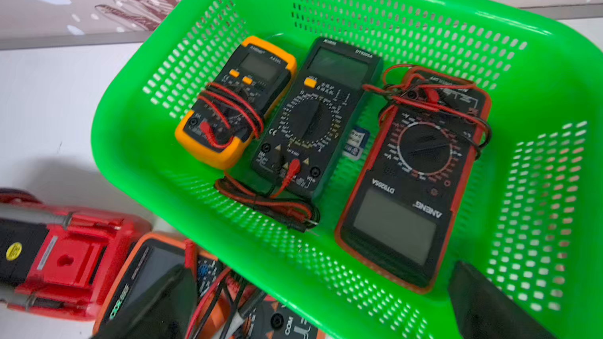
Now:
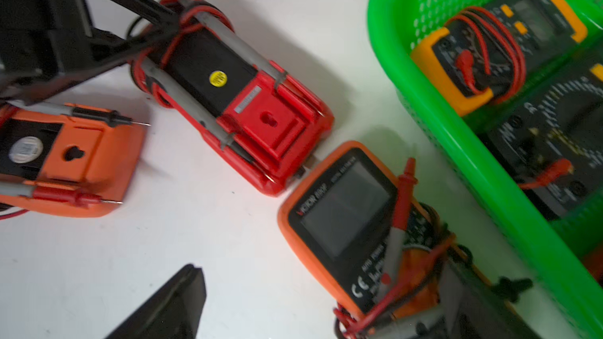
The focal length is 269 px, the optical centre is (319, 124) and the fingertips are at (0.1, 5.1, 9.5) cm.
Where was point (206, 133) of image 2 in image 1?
[11, 306]
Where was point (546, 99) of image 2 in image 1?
[282, 119]
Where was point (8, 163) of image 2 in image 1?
out of view
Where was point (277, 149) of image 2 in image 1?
[81, 280]
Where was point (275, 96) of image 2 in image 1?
[68, 237]
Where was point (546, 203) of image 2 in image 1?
[299, 193]
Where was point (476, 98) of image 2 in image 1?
[228, 149]
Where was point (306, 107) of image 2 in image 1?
[98, 231]
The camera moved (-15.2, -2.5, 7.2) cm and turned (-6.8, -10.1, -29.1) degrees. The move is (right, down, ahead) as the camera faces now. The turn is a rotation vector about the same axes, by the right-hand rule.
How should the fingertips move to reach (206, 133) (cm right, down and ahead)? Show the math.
Same point in image 1: (11, 306)
Lens distortion: small
With the camera's turn undone = (11, 306) rotated by (6.8, 10.1, 29.1) degrees = (79, 114)
Parallax in x = 79 - 206 = -127 px
Pixels from centre = 79 - 319 = -240 px
Depth = (focal length × move right - pixels from centre × move ahead) / parallax = (269 × (-15.2) - (-240) × 7.2) / (-127) = (-4088.8 - (-1728)) / (-127) = -2360.8 / (-127) = 18.6 cm
Right of the camera = (x - centre x) × depth / focal length = (206 - 319) × 18.6 / 269 = -7.8 cm
Down from the camera = (y - centre y) × depth / focal length = (133 - 124) × 18.6 / 269 = 0.6 cm
From the fingertips = (right, down, depth) - fingertips = (-7.8, 0.6, 18.6) - (0.1, 5.1, 9.5) = (-7.9, -4.5, 9.1) cm
Would the fingertips close on that exact spot? no
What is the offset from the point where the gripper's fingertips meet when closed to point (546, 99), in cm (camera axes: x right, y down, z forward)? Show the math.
Same point in image 1: (282, 119)
Lens distortion: small
With the camera's turn undone = (282, 119) rotated by (6.8, 10.1, 29.1) degrees = (343, 83)
Parallax in x = 343 - 546 = -203 px
Pixels from centre = 343 - 319 = 24 px
Depth = (focal length × move right - pixels from centre × move ahead) / parallax = (269 × (-15.2) - 24 × 7.2) / (-203) = (-4088.8 - 172.8) / (-203) = -4261.6 / (-203) = 21.0 cm
Right of the camera ≈ 17.7 cm
Down from the camera ≈ -1.8 cm
From the fingertips = (right, down, depth) - fingertips = (17.7, -1.8, 21.0) - (0.1, 5.1, 9.5) = (17.6, -6.9, 11.5) cm
Would the fingertips close on that exact spot? no
